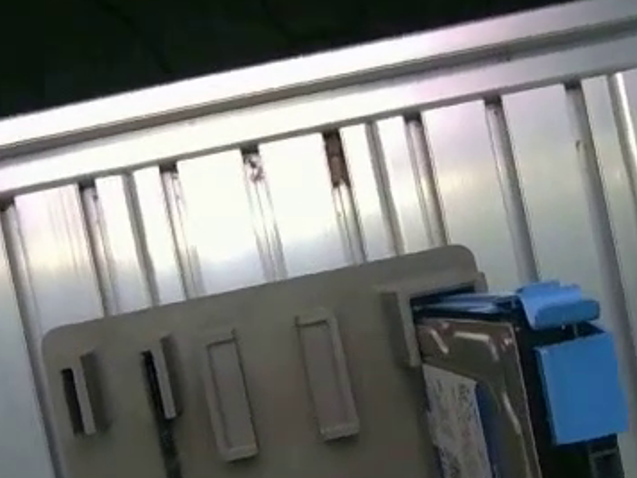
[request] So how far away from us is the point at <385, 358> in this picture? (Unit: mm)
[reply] Close to 329 millimetres.
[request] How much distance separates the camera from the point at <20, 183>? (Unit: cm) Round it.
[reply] About 33 centimetres from the camera.
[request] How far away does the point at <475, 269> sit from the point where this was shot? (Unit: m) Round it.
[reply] Its depth is about 0.34 metres.
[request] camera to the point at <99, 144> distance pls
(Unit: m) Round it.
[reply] I'd estimate 0.34 metres.
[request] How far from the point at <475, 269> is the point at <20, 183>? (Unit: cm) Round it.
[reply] Best guess: 22 centimetres.
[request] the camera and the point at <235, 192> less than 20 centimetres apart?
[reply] no
